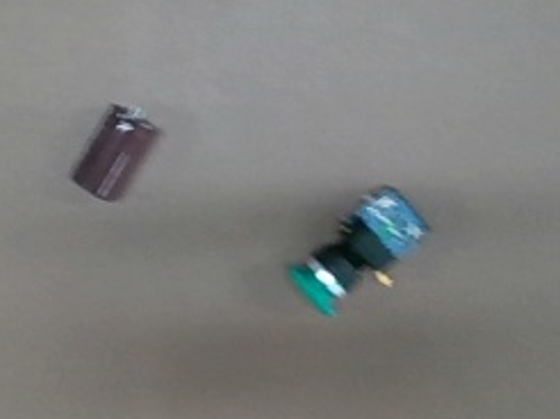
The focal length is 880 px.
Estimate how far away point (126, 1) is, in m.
0.519
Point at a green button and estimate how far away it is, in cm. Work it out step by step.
Position in the image: (356, 249)
Edge pixels: (313, 301), (413, 204)
Apparent size = sqrt((413 - 313)^2 + (301 - 204)^2) = 139 px
Actual size ≈ 7.8 cm
Distance = focal length * actual size / apparent size = 880 * 7.8 / 139 = 49.4 cm
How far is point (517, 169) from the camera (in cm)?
50.9
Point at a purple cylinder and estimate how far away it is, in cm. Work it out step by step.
Position in the image: (117, 149)
Edge pixels: (91, 195), (139, 112)
Apparent size = sqrt((139 - 91)^2 + (195 - 112)^2) = 96 px
Actual size ≈ 5.5 cm
Distance = focal length * actual size / apparent size = 880 * 5.5 / 96 = 50.4 cm
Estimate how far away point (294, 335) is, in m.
0.532
